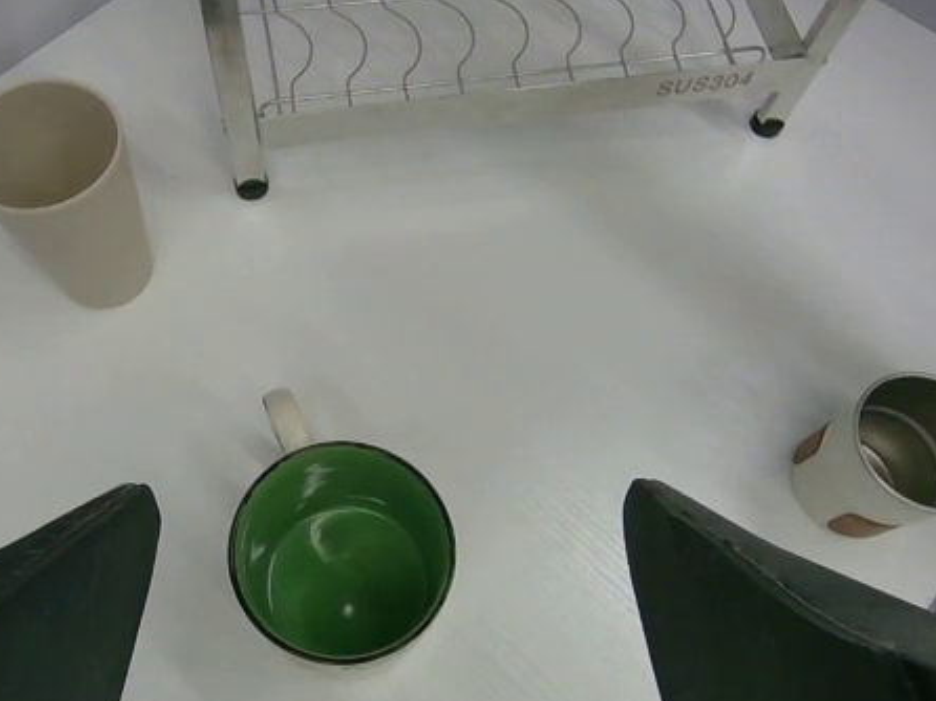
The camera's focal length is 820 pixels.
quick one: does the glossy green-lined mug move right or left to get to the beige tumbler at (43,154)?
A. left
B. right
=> A.
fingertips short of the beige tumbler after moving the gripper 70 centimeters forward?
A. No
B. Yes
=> A.
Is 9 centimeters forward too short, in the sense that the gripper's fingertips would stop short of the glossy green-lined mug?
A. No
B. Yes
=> B.
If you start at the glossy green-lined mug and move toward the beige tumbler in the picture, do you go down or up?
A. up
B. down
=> A.
